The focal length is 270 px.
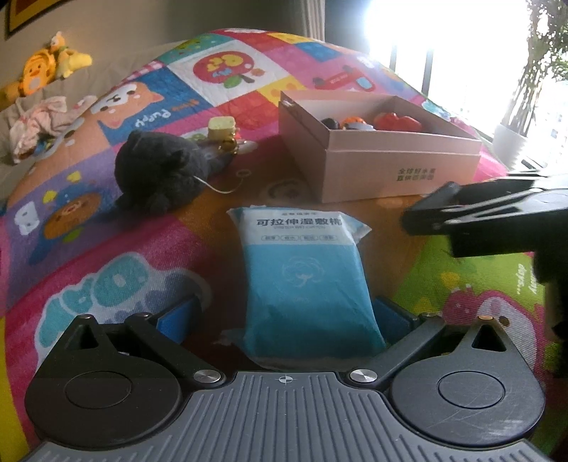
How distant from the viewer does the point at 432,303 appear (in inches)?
6.05

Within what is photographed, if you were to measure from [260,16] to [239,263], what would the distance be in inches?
57.02

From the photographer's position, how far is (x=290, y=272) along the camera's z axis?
0.117 metres

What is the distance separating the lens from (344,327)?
10.3cm

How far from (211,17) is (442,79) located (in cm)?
244.1

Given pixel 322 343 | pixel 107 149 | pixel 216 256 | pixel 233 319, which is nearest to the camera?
pixel 322 343

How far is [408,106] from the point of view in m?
0.339

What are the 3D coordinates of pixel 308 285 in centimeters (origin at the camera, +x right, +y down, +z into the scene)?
(1.0, 2.2, 11.3)

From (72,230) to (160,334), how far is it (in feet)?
0.718

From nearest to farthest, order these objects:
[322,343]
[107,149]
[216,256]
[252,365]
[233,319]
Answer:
[322,343], [252,365], [233,319], [216,256], [107,149]

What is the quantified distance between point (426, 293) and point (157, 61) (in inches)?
25.65

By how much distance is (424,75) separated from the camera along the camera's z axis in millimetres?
2189

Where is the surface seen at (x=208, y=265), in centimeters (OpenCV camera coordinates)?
(-5.3, 2.1, 18.1)

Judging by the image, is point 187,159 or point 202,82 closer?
point 187,159

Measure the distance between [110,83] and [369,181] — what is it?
1.248 m

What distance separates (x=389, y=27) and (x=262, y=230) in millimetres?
3716

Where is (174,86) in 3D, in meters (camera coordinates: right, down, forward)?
(-0.212, -0.287, 0.425)

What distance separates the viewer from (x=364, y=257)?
188 millimetres

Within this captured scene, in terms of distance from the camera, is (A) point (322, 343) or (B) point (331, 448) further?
(A) point (322, 343)

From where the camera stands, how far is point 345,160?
21.1cm

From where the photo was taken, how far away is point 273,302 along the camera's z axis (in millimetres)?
106

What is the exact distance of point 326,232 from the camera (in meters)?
0.138

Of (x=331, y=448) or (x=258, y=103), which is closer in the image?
(x=331, y=448)
